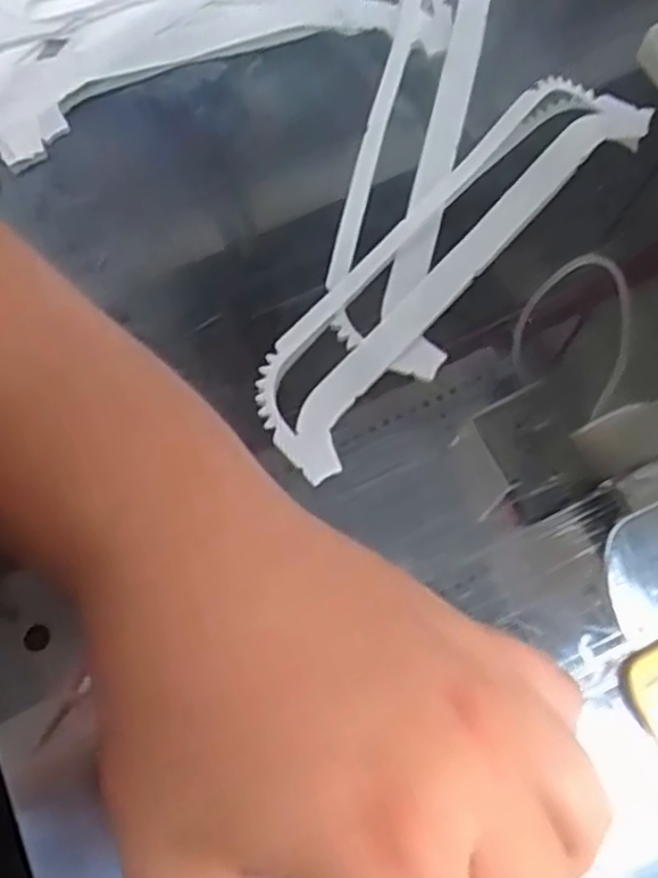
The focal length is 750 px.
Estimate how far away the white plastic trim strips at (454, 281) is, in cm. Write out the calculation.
Edges: (606, 96), (281, 452)
Real size: about 17.8 cm
Size in the image = sqrt((606 - 281)^2 + (452 - 96)^2) = 482 px
Distance = focal length * real size / size in the image = 750 * 17.8 / 482 = 27.7 cm
